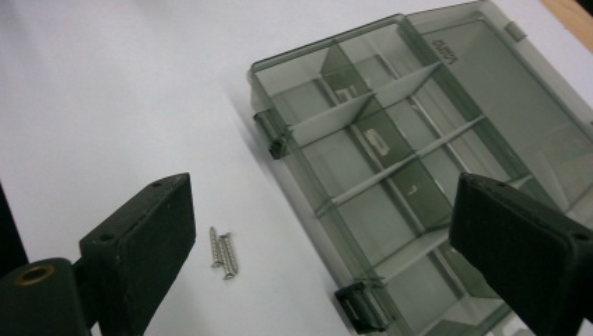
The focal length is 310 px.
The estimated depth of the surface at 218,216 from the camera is 19.3 centimetres.
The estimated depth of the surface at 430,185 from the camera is 18.3 centimetres.
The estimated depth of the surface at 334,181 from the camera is 21.3 centimetres.
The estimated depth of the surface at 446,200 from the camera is 17.6 centimetres.
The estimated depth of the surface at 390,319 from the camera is 15.3 centimetres.
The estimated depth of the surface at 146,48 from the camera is 22.7 centimetres.
